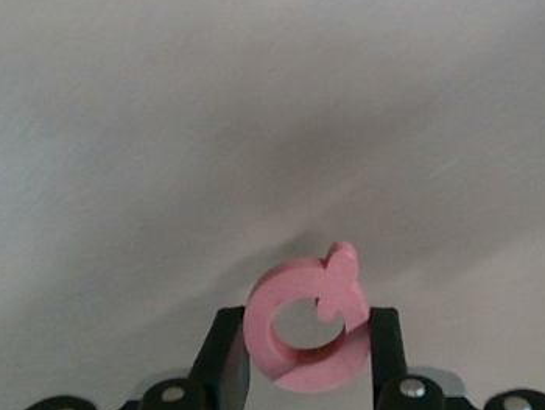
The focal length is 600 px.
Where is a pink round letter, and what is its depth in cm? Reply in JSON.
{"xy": [312, 373], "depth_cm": 15.1}
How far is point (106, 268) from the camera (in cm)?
18.2
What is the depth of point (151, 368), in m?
0.189
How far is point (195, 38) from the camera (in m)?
0.171
